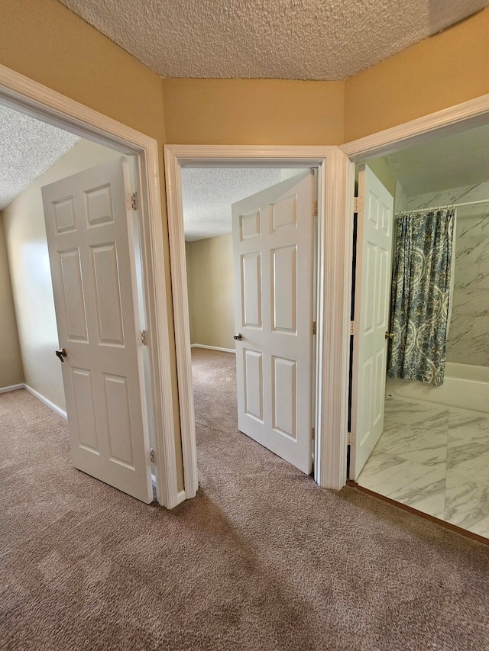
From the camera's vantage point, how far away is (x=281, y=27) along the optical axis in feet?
3.64

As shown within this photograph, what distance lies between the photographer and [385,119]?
1.33 metres

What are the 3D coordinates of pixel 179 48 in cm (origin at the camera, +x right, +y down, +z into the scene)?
(-29, -126, 120)

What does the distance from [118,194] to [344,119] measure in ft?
4.29

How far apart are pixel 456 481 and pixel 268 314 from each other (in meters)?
1.71

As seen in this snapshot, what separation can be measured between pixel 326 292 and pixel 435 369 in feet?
6.81

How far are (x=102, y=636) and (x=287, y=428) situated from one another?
1.38 m

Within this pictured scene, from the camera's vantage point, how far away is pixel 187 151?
140cm

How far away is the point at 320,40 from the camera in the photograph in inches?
46.4

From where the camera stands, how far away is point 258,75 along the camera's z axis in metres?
1.38

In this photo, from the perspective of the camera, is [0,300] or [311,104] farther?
[0,300]

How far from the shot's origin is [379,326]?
2.09 metres

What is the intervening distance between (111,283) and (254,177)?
1.94m

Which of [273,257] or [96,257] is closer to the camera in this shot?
[96,257]

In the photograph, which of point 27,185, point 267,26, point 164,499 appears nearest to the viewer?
point 267,26

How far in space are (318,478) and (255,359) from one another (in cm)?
94

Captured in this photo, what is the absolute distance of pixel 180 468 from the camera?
5.44 ft

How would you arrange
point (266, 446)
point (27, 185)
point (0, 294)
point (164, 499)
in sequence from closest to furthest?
point (164, 499)
point (266, 446)
point (27, 185)
point (0, 294)

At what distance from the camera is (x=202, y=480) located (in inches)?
73.9

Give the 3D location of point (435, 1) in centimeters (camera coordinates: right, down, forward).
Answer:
(75, -127, 104)

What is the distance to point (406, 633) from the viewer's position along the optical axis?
101 centimetres

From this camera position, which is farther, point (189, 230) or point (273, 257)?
point (189, 230)

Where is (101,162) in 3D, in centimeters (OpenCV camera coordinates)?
(-94, -108, 174)
